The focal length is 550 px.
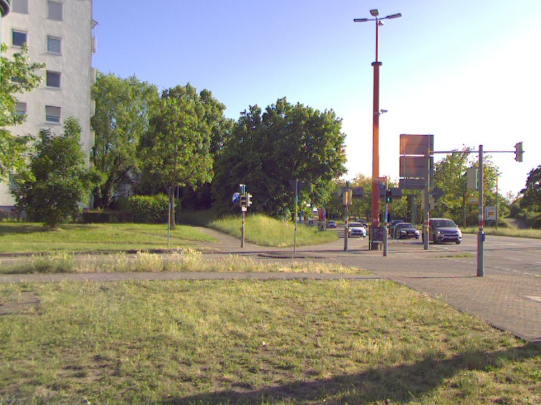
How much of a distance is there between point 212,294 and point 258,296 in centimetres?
72

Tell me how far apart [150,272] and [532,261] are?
46.0 ft

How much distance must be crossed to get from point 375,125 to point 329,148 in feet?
75.9

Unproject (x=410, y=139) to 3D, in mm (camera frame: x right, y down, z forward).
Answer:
(8236, -3573, 32674)

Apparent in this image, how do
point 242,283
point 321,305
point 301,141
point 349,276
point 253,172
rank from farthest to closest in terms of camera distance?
1. point 301,141
2. point 253,172
3. point 349,276
4. point 242,283
5. point 321,305

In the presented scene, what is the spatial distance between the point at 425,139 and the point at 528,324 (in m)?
26.7

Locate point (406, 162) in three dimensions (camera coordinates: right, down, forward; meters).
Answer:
(7.99, -2.23, 32.64)

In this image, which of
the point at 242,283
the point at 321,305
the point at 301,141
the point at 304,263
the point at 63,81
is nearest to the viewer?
the point at 321,305

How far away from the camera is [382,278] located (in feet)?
36.7

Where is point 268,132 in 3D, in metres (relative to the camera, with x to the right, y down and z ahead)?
(-0.25, -6.54, 54.04)

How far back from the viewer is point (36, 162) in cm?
3247

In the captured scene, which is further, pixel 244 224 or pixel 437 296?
pixel 244 224

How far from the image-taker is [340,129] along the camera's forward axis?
55.5 m

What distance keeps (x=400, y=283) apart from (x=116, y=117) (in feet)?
222

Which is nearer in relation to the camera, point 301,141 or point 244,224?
point 244,224

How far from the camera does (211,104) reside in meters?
72.2

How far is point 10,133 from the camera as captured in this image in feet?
73.8

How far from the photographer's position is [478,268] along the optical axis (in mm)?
15095

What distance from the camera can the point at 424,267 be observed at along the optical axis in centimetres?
1459

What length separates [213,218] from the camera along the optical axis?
147 ft

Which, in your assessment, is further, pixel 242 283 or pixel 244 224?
pixel 244 224

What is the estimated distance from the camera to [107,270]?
10784 millimetres

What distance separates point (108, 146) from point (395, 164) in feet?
179
